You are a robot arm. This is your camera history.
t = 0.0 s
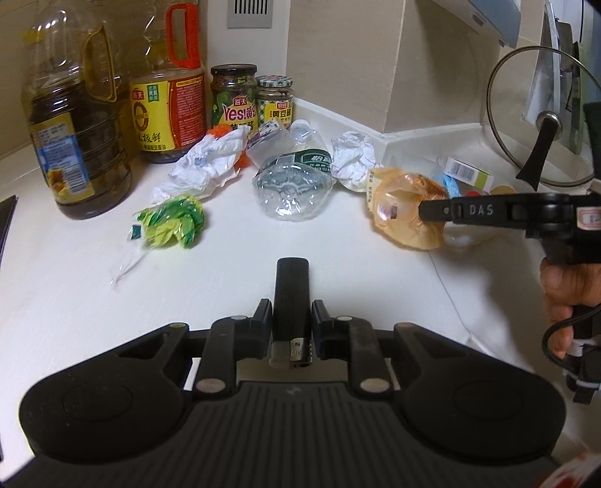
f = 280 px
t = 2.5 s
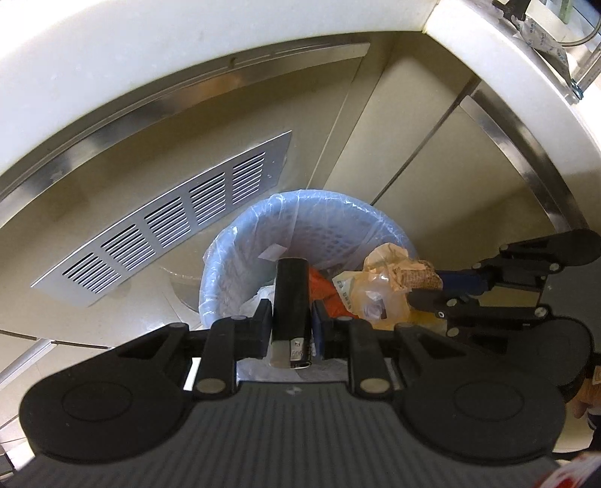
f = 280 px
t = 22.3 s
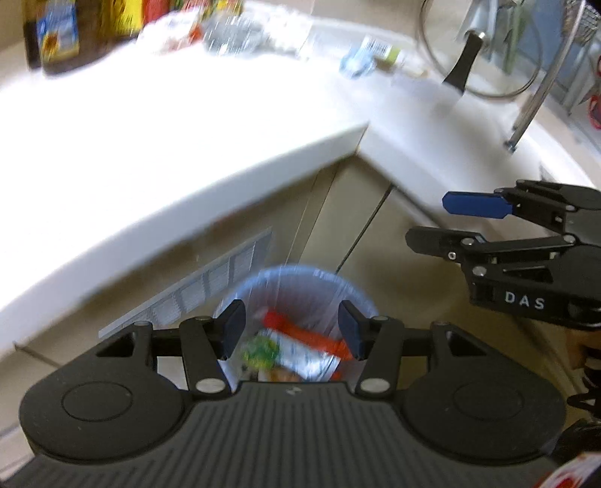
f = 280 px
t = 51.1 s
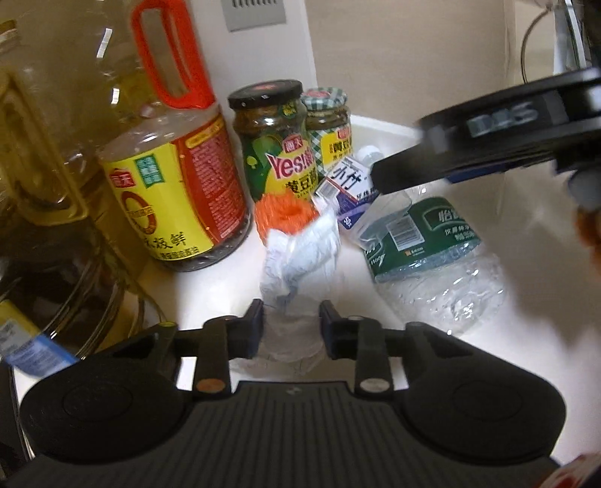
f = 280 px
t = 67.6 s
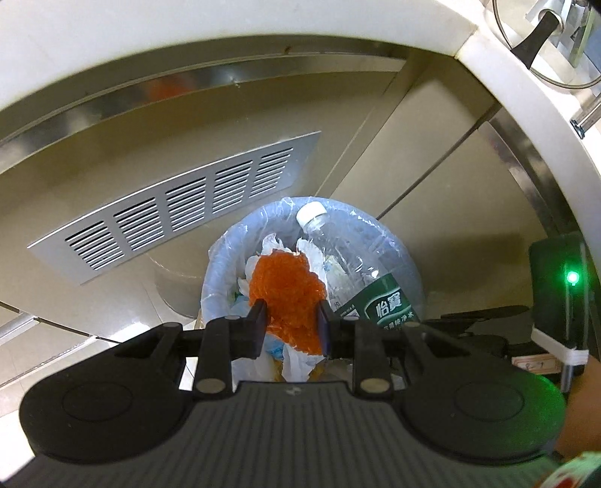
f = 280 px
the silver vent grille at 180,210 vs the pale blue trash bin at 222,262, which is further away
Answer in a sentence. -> My answer is the pale blue trash bin.
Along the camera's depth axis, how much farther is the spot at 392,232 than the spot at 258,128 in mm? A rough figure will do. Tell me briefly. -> Roughly 167 millimeters farther from the camera.
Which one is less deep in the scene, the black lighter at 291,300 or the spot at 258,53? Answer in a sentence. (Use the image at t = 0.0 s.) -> The black lighter at 291,300 is closest.
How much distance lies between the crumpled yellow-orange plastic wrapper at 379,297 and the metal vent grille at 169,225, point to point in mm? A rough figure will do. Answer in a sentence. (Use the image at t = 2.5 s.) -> The distance is about 176 millimeters.
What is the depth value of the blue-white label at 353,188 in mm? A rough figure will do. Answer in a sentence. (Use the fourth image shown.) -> The camera is 216 millimeters from the blue-white label at 353,188.
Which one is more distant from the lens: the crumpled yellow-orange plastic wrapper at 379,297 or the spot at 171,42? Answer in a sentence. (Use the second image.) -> The crumpled yellow-orange plastic wrapper at 379,297 lies farther out.
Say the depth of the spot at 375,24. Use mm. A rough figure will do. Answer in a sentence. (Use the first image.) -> The camera is 262 millimeters from the spot at 375,24.
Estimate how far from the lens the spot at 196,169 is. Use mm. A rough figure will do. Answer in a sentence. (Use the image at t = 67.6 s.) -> That's 166 millimeters.
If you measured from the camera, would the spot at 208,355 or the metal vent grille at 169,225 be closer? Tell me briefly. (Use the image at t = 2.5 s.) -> The spot at 208,355, I think.
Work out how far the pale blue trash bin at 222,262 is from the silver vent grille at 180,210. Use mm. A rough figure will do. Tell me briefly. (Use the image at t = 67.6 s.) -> Just about 72 millimeters.
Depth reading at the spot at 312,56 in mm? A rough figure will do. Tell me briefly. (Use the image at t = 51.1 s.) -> About 293 millimeters from the camera.
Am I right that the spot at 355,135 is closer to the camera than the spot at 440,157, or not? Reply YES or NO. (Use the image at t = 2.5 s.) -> NO
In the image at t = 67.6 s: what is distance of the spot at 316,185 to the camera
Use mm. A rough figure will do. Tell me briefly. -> Close to 322 millimeters.
